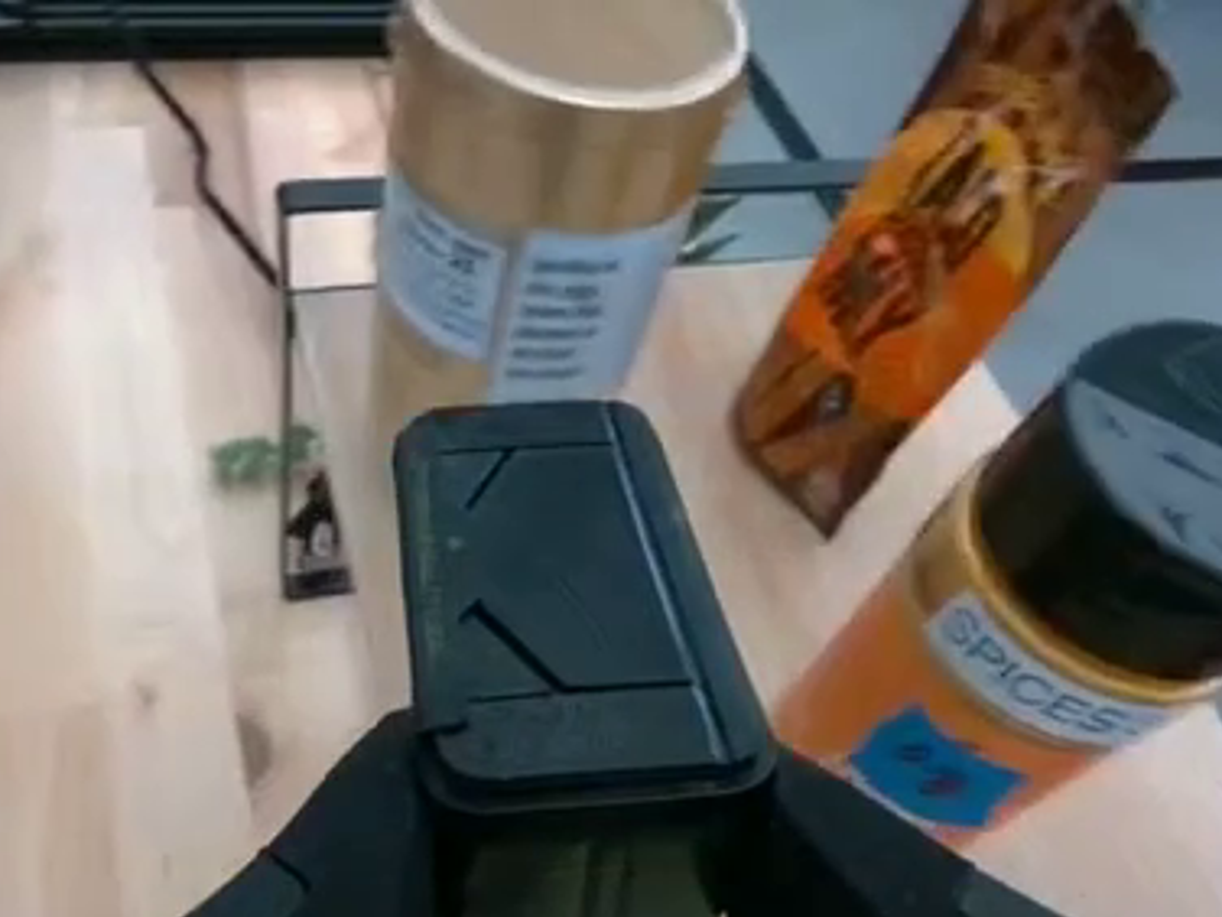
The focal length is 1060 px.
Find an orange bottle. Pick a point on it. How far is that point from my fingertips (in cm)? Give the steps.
Where the fingertips would meet: pixel (588, 771), depth: about 10.9 cm
Orange bottle: pixel (1165, 525), depth: about 12.7 cm
Forward = object depth - fingertip depth = 12.7 - 10.9 = 1.8 cm
Right of the fingertips: about 7.2 cm
Down from the fingertips: about -2.7 cm
Total distance = sqrt(forward^2 + right^2 + down^2) = sqrt(1.8^2 + 7.2^2 + (-2.7)^2) = 7.9 cm
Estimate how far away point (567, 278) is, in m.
0.185
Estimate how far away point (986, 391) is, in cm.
30.3
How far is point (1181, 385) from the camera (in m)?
0.139
